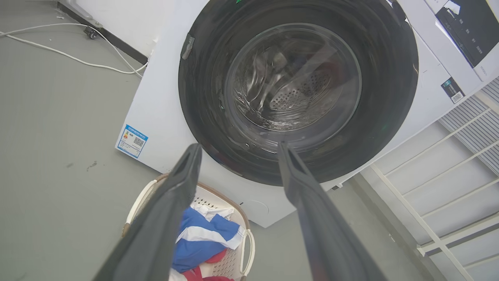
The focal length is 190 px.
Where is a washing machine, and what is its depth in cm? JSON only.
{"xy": [328, 75], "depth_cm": 42.6}
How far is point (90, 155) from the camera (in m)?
0.55
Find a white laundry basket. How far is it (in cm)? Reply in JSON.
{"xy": [229, 267], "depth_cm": 48.8}
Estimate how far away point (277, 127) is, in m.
0.53
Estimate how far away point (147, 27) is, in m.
0.92
